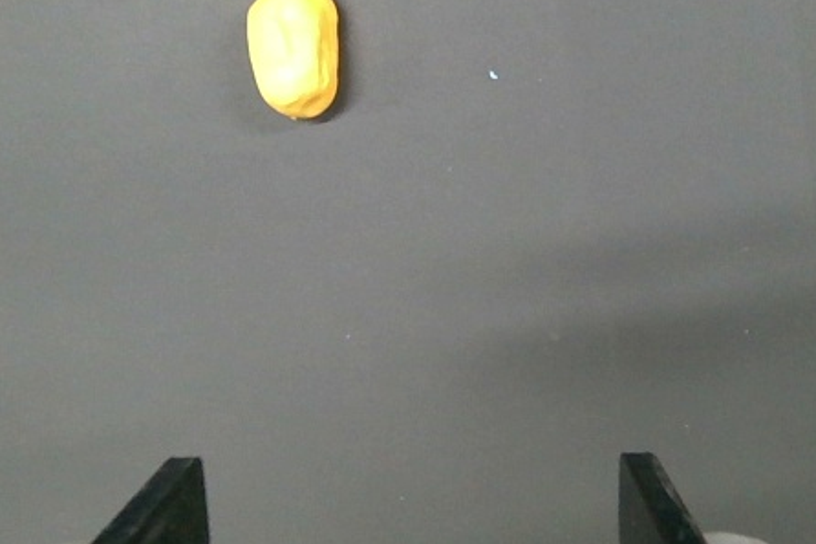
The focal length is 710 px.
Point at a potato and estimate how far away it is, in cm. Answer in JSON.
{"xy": [291, 50], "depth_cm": 46.2}
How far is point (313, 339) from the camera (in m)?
0.549
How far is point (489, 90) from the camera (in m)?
0.512
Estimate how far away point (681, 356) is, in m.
0.548
